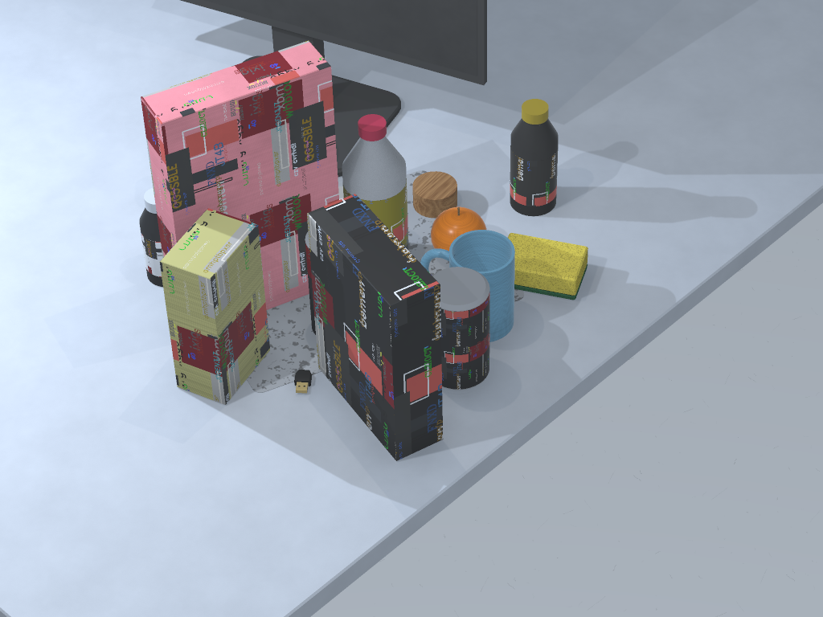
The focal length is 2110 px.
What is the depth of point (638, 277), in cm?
233.4
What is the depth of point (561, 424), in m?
3.036
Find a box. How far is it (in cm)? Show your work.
Location: (377, 325)
Endpoints: (370, 208), (388, 451)
Span in the image = sqrt((388 - 370)^2 + (451 - 208)^2) = 244 px
True span: about 25.2 cm
Depth = focal length * true span / span in the image = 2110 * 25.2 / 244 = 217.9 cm
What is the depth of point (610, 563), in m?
2.846
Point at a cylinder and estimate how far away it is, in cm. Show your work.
Location: (434, 194)
Endpoints: (434, 171), (434, 218)
Span in the image = 218 - 171 = 47 px
True span: about 5.7 cm
Depth = focal length * true span / span in the image = 2110 * 5.7 / 47 = 255.9 cm
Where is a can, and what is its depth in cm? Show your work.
Location: (464, 327)
Endpoints: (460, 267), (470, 387)
Span in the image = sqrt((470 - 460)^2 + (387 - 267)^2) = 120 px
True span: about 13.1 cm
Depth = focal length * true span / span in the image = 2110 * 13.1 / 120 = 230.3 cm
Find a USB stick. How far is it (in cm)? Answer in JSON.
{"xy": [302, 380], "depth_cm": 221.5}
